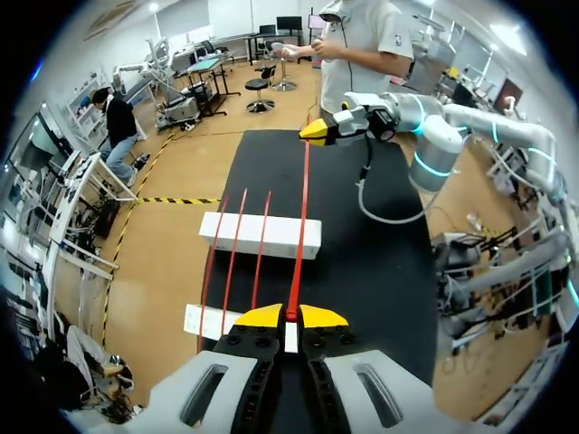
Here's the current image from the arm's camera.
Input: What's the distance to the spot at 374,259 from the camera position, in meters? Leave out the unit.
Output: 0.496
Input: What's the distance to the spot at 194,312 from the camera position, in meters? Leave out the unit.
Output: 0.328
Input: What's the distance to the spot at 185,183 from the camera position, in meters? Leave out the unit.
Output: 1.585
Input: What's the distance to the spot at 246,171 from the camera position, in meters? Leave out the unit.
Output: 0.631
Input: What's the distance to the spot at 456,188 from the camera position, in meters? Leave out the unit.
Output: 1.619
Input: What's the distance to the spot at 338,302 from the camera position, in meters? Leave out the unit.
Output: 0.446
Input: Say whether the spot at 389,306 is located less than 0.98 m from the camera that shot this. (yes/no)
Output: yes
